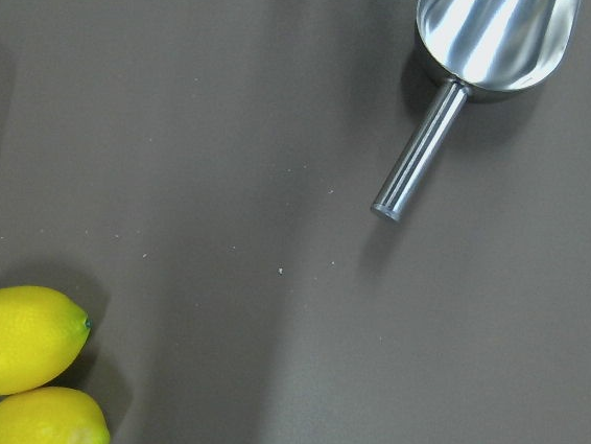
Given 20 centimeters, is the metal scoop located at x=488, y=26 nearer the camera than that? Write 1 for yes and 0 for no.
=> 0
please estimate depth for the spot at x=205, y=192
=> Roughly 34.8 centimeters
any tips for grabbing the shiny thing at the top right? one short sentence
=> Grip it across its straight cylindrical handle, and expect the polished metal to be slippery.
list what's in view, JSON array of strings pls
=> ["metal scoop", "lemon", "lemon", "grey surface"]
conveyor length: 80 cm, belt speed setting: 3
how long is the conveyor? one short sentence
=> The conveyor is 80 cm long.
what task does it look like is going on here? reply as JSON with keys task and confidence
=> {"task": "unclear, possibly picking up or sorting items on a table", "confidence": "low"}
